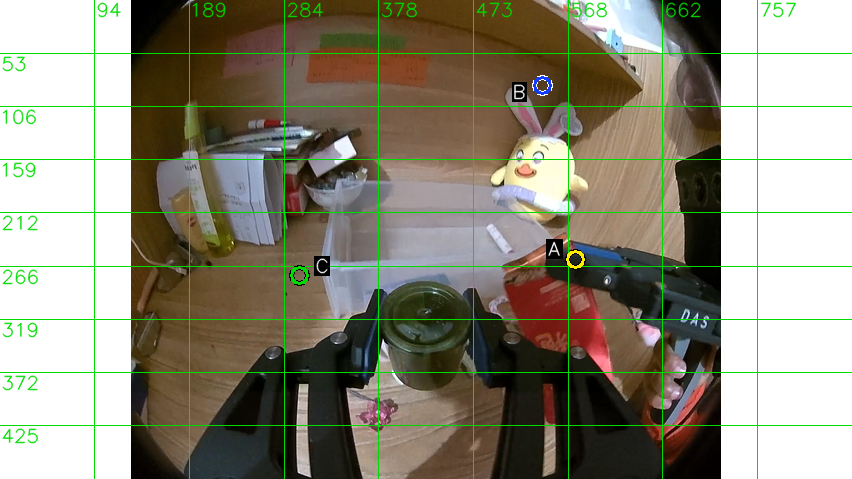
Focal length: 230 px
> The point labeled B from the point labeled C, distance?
0.574 metres
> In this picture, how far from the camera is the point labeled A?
0.106 metres
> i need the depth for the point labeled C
0.239 metres
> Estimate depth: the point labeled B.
0.365 metres
